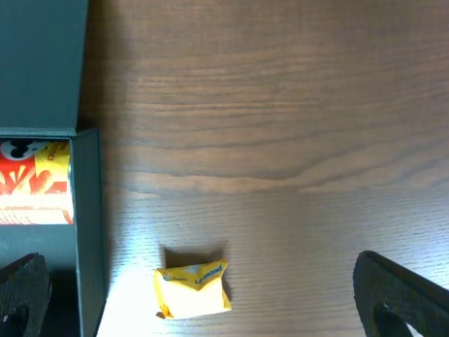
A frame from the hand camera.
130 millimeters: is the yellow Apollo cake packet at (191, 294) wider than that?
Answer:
Nope
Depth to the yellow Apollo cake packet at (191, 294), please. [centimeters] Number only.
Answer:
29.5
